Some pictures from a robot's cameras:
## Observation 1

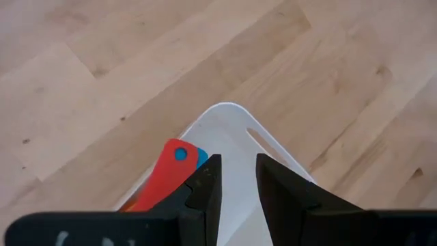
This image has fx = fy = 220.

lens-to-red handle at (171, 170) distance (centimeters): 17.7
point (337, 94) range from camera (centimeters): 30.4
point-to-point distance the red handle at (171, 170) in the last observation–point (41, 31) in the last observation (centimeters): 18.1
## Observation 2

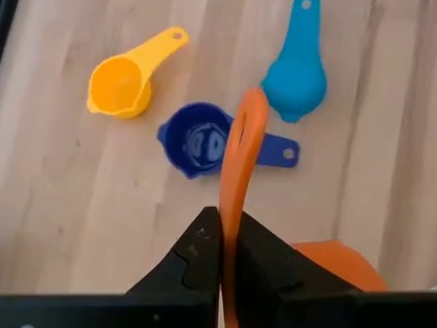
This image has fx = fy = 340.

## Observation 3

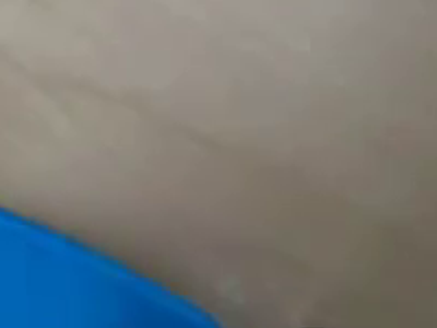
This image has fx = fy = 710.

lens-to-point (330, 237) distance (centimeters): 10.4
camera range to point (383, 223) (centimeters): 10.1
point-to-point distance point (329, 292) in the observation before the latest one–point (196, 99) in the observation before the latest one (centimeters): 36.1
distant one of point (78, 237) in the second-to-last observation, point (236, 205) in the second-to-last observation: point (78, 237) in the second-to-last observation
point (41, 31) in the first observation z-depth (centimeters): 20.6
